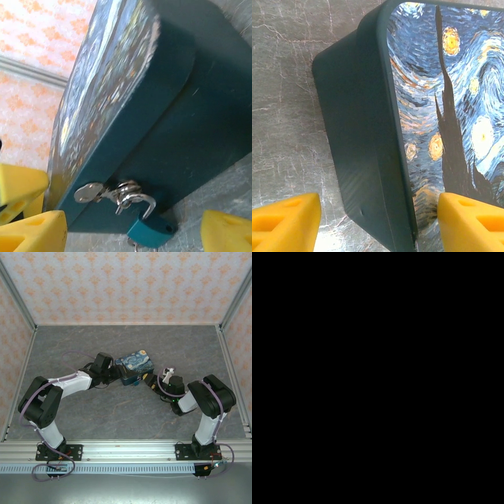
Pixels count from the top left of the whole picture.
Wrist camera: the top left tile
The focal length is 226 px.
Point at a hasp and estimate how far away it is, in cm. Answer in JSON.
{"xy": [119, 193], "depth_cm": 11.9}
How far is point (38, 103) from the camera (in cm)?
78.5
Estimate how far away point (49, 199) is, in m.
0.165
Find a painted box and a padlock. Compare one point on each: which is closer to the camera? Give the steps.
Painted box: at (176, 103), depth: about 8.0 cm
Padlock: at (151, 231), depth: about 14.0 cm
Comparison: 8.0 < 14.0
Closer: painted box
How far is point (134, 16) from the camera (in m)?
0.089
